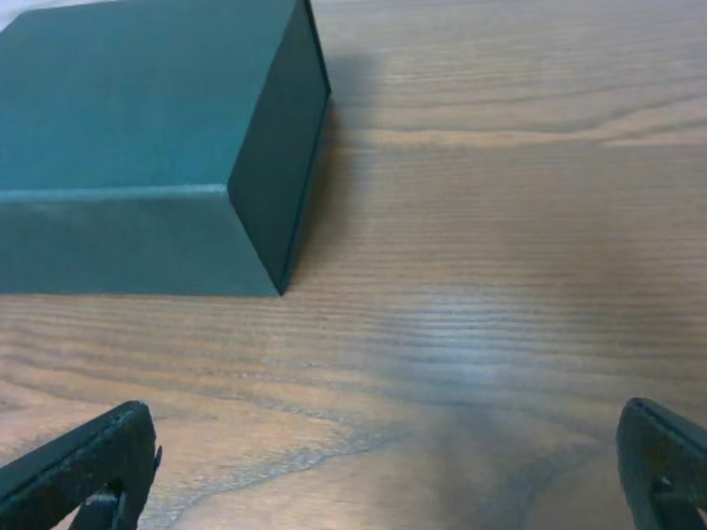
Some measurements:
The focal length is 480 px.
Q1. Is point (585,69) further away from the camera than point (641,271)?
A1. Yes.

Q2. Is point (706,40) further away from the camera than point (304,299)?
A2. Yes.

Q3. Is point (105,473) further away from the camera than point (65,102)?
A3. No.

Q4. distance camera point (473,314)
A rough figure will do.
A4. 23cm.

